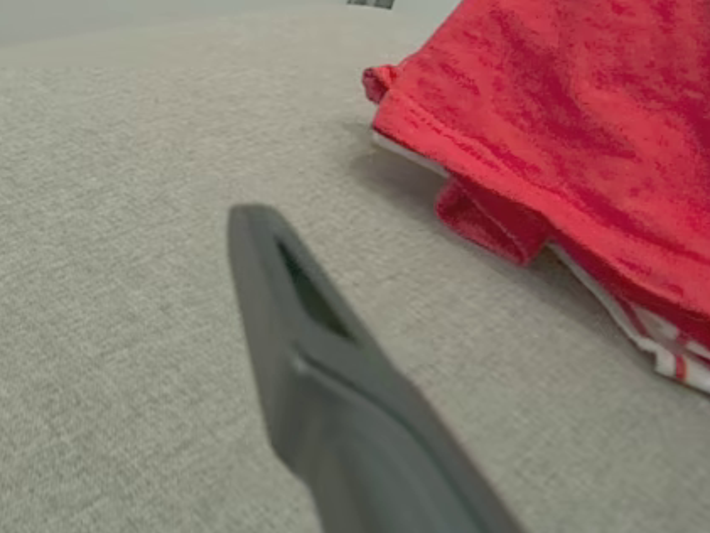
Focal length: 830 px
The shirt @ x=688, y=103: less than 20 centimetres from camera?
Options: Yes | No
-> No
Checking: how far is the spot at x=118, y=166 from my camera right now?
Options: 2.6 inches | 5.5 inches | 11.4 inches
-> 11.4 inches
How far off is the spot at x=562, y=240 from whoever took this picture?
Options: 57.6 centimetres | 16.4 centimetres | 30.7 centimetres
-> 30.7 centimetres
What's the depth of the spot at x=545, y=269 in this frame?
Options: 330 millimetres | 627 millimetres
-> 330 millimetres
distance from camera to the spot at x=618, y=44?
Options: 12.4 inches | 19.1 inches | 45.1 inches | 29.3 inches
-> 12.4 inches
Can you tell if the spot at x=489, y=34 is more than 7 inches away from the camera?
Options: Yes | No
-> Yes
